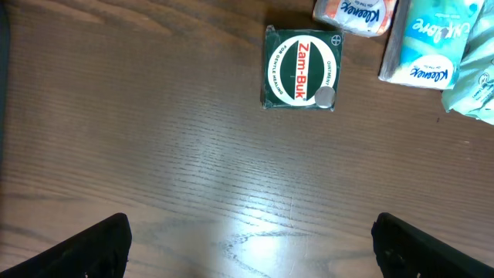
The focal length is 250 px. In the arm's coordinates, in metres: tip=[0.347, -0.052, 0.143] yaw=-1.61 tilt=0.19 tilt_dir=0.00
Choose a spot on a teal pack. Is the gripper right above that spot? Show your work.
Teal pack: at (468, 99)
Where the gripper would land: (249, 133)
Offset right in the image ≈ 0.176 m
Offset up in the image ≈ 0.037 m
Image right, in the arm's axes = (cos(yaw), sin(yaw)) = (cos(-1.61), sin(-1.61)) = (-0.039, -0.999)
Image up, in the arm's axes = (-sin(yaw), cos(yaw)) = (0.999, -0.039)
Move = offset right × image right + offset up × image up = 0.176 × (-0.039, -0.999) + 0.037 × (0.999, -0.039) = (0.030, -0.177) m
Target = tip + move = (0.347, -0.052) + (0.030, -0.177) = (0.377, -0.229) m
Distance to move = √(0.030² + (-0.177)²) = 0.180 m
Lined up (within 0.02 m)? 0.180 ≥ 0.02, so no
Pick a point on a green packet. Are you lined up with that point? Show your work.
Green packet: at (302, 62)
Where the gripper would land: (249, 133)
Offset right in the image ≈ 0.041 m
Offset up in the image ≈ 0.065 m
Image right, in the arm's axes = (cos(yaw), sin(yaw)) = (cos(-1.61), sin(-1.61)) = (-0.039, -0.999)
Image up, in the arm's axes = (-sin(yaw), cos(yaw)) = (0.999, -0.039)
Move = offset right × image right + offset up × image up = 0.041 × (-0.039, -0.999) + 0.065 × (0.999, -0.039) = (0.063, -0.043) m
Target = tip + move = (0.347, -0.052) + (0.063, -0.043) = (0.410, -0.095) m
Distance to move = √(0.063² + (-0.043)²) = 0.076 m
Lined up (within 0.02 m)? 0.076 ≥ 0.02, so no
